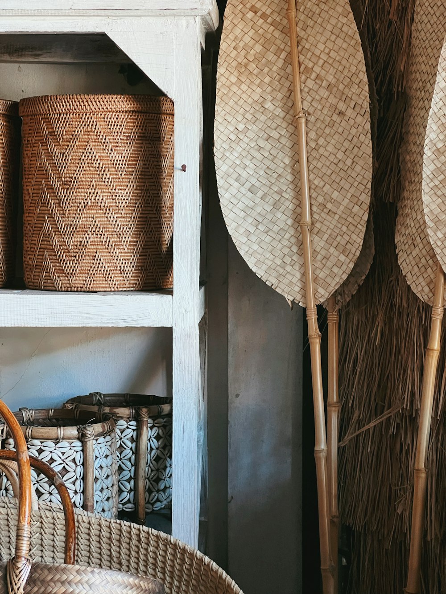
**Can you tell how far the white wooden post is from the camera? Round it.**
1.4 meters

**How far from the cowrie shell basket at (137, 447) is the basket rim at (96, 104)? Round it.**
0.6 meters

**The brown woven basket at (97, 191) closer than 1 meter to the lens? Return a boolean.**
false

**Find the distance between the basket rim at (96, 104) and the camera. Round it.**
1.4 meters

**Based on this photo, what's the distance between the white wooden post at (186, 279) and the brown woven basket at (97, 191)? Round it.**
0.2 meters

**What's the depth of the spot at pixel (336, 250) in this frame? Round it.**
1.4 meters

